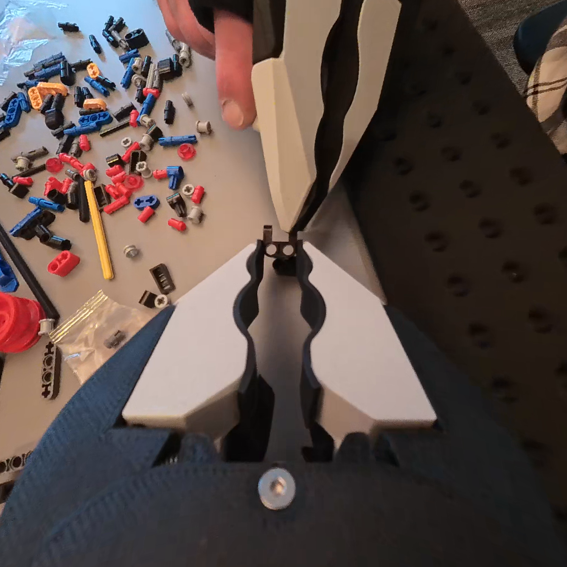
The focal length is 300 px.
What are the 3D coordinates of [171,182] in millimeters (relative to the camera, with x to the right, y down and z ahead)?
(-67, -61, 181)

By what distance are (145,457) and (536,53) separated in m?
0.434

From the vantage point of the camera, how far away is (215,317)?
0.294 ft

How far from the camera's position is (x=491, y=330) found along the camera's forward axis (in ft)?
0.408

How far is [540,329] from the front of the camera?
0.122 metres

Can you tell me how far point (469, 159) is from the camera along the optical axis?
147 millimetres

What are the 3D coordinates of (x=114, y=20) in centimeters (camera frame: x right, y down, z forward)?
(-13.4, -20.9, 23.5)

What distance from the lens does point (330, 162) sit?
0.130 metres

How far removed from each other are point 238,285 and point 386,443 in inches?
2.48

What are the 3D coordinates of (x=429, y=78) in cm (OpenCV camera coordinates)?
(7.8, -11.0, 16.2)

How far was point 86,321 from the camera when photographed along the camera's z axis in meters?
0.163

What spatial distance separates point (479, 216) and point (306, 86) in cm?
9.5

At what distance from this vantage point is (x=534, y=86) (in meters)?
0.190

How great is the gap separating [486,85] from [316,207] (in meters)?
0.115

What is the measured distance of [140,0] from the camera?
9.54 inches

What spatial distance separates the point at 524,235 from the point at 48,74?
329 millimetres

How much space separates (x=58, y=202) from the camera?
0.189m

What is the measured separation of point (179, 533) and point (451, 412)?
55 mm
